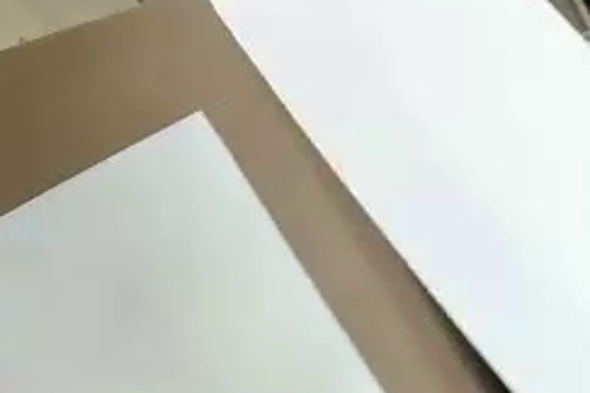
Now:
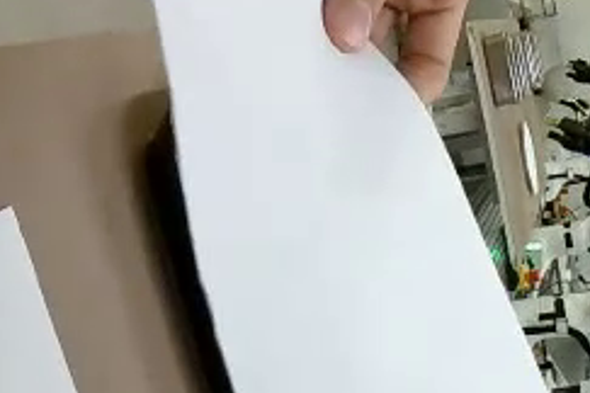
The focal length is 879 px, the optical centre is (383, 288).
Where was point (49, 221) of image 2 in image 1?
[238, 122]
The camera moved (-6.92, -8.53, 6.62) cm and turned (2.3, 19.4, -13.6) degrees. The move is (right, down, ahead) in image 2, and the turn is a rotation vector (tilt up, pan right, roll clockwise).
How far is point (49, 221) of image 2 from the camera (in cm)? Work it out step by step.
Match in image 1: (238, 122)
Lens distortion: too large to triangulate
Estimated depth: about 39.7 cm
